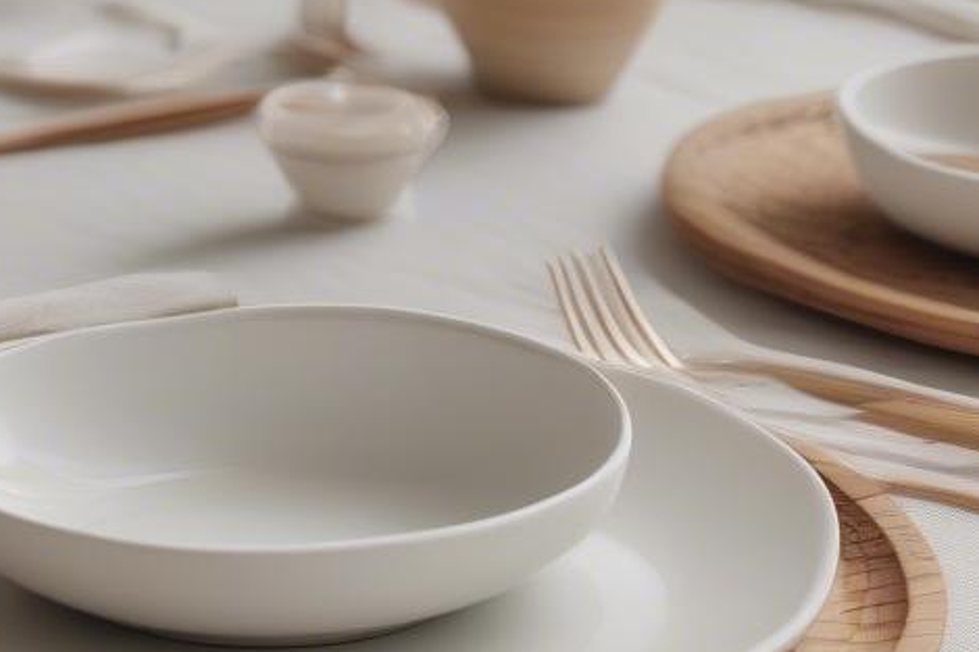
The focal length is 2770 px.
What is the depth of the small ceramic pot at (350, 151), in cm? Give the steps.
Edge pixels: (256, 127), (447, 127)
Real size ≈ 7.4 cm
Size in pixels = 447 − 256 = 191 px
Distance from the camera = focal length × real size / size in pixels = 2770 × 7.4 / 191 = 107.3 cm
